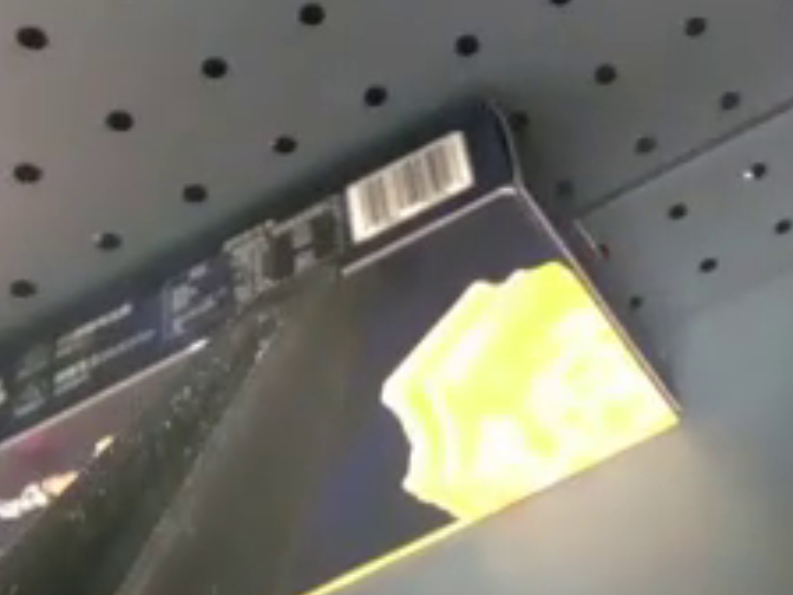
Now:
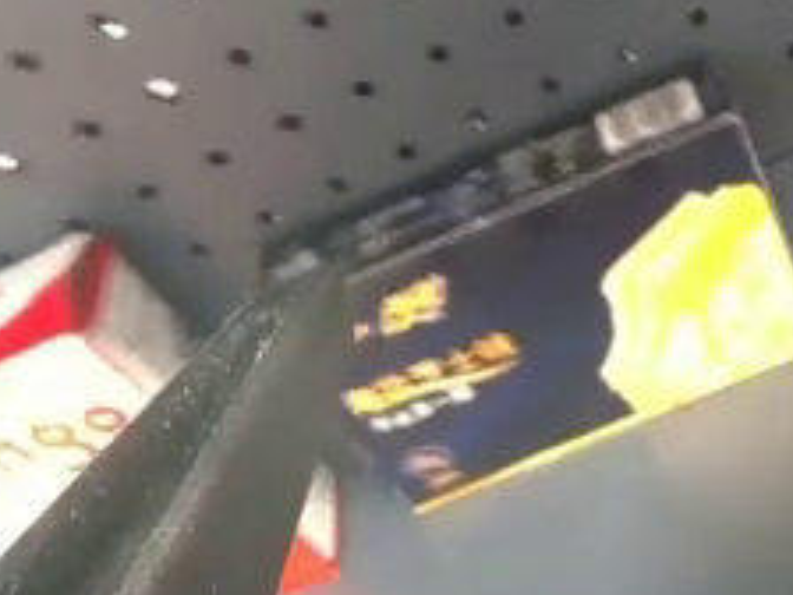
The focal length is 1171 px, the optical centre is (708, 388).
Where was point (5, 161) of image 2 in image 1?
out of view
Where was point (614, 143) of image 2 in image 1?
[366, 225]
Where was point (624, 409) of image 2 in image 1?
[442, 517]
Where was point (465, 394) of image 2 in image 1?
hidden
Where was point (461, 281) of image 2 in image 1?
hidden
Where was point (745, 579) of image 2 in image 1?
out of view
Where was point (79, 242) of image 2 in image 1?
out of view
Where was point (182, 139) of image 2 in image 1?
out of view
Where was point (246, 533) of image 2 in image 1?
on the gripper
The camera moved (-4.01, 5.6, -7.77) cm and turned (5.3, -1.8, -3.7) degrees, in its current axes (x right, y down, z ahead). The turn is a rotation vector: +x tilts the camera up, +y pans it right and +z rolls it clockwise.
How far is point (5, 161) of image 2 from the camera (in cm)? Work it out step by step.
Match in image 1: out of view, so can't triangulate
Estimated depth ≈ 33.4 cm
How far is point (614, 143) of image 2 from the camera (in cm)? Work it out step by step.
Match in image 1: (366, 225)
Lens distortion: small
With the camera's turn undone = (366, 225) rotated by (-5.3, 1.8, 3.7) degrees = (416, 315)
Parallax in x = 416 - 614 = -198 px
Pixels from centre = 416 - 708 = -292 px
Depth = (focal length · move right - pixels from centre · move ahead) / parallax = (1171 · (-4.01) - (-292) · (-7.77)) / (-198) = (-4695.71 - 2268.84) / (-198) = -6964.55 / (-198) = 35.2 cm
